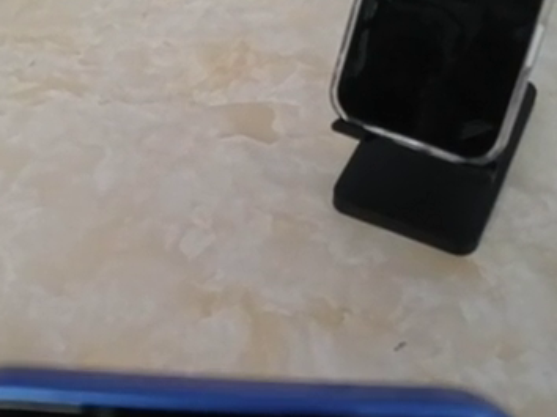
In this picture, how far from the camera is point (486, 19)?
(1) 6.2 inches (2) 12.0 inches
2
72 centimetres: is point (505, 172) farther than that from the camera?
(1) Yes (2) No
2
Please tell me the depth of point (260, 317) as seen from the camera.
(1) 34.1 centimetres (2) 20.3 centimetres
1
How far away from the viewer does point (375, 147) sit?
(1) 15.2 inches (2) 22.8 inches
1
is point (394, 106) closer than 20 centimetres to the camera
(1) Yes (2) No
2
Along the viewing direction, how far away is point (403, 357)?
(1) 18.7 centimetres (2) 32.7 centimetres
2
